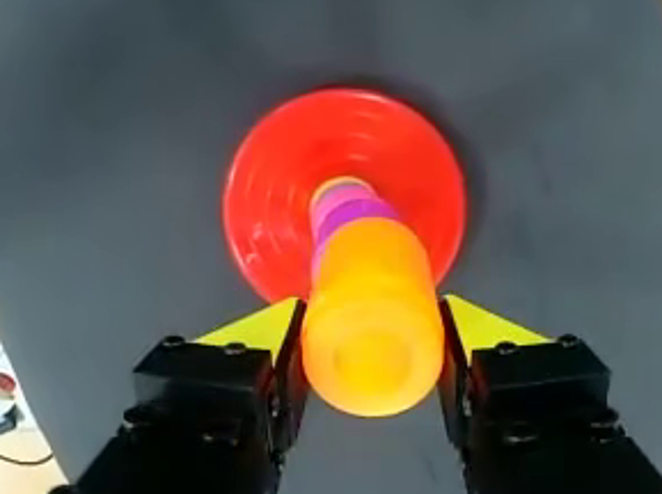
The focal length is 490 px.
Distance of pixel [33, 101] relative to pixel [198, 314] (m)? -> It comes to 0.221 m.
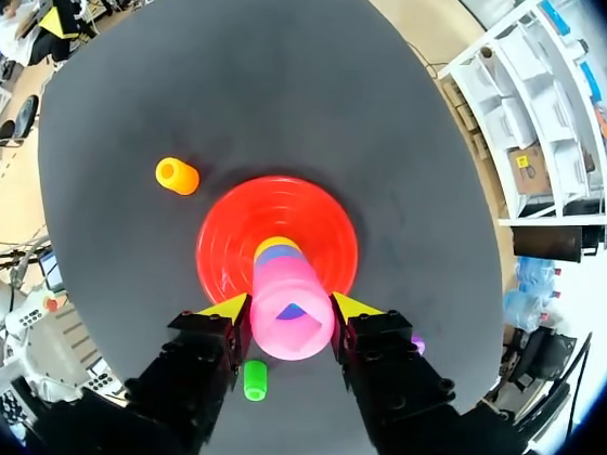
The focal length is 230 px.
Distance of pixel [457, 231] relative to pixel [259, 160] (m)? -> It comes to 0.292 m.
